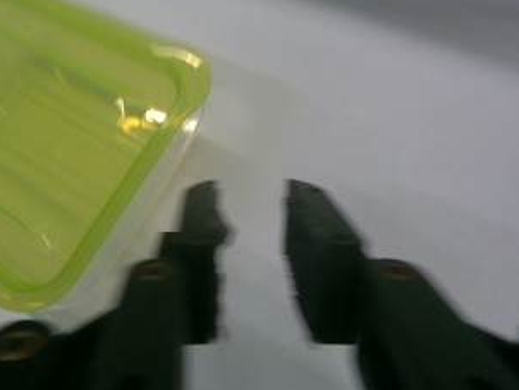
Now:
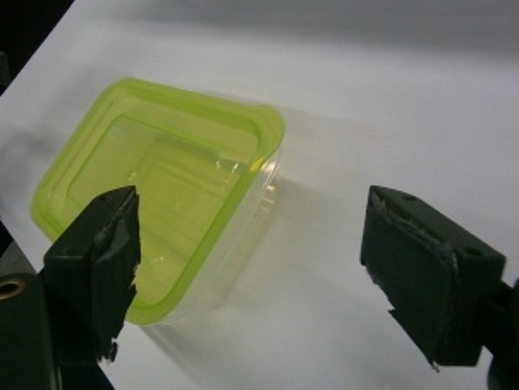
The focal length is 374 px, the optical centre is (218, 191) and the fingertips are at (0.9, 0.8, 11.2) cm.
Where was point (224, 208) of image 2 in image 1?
[134, 169]
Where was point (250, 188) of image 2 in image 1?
[167, 148]
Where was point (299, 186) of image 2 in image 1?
[218, 147]
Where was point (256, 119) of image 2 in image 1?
[177, 65]
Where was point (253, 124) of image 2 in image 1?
[172, 70]
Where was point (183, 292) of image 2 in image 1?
[82, 269]
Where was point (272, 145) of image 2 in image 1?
[195, 100]
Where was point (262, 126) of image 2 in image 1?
[183, 74]
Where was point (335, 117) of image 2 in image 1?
[260, 75]
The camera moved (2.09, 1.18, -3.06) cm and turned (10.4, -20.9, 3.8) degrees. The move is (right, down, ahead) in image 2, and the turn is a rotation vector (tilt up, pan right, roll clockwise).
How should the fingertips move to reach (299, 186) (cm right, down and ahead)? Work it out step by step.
In image 1: (218, 147)
Lens distortion: small
Corrected for the turn = (218, 147) rotated by (-10.4, 20.9, -3.8) degrees = (360, 210)
Parallax in x = 360 − 299 = 61 px
Pixels from centre = 360 − 218 = 142 px
Depth = (focal length × move right − pixels from centre × move ahead) ÷ parallax = (374 × 2.09 − 142 × (-3.06)) ÷ 61 = (781.66 − (-434.52)) ÷ 61 = 1216.18 ÷ 61 = 19.9 cm
Right of the camera = (x − centre x) × depth ÷ focal length = (299 − 218) × 19.9 ÷ 374 = 4.3 cm
Down from the camera = (y − centre y) × depth ÷ focal length = (186 − 191) × 19.9 ÷ 374 = -0.3 cm
From the fingertips = (right, down, depth) − fingertips = (4.3, -0.3, 19.9) − (0.9, 0.8, 11.2) = (3.4, -1.1, 8.7) cm
If I closed now, would that point be between the fingertips? no
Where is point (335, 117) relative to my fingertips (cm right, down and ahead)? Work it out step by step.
In image 1: (260, 75)
Lens distortion: small
Corrected for the turn = (260, 75) rotated by (-10.4, 20.9, -3.8) degrees = (400, 131)
Parallax in x = 400 − 335 = 65 px
Pixels from centre = 400 − 218 = 182 px
Depth = (focal length × move right − pixels from centre × move ahead) ÷ parallax = (374 × 2.09 − 182 × (-3.06)) ÷ 65 = (781.66 − (-556.92)) ÷ 65 = 1338.58 ÷ 65 = 20.6 cm
Right of the camera = (x − centre x) × depth ÷ focal length = (335 − 218) × 20.6 ÷ 374 = 6.4 cm
Down from the camera = (y − centre y) × depth ÷ focal length = (117 − 191) × 20.6 ÷ 374 = -4.1 cm
From the fingertips = (right, down, depth) − fingertips = (6.4, -4.1, 20.6) − (0.9, 0.8, 11.2) = (5.5, -4.9, 9.4) cm
If I closed now, would that point be between the fingertips? no
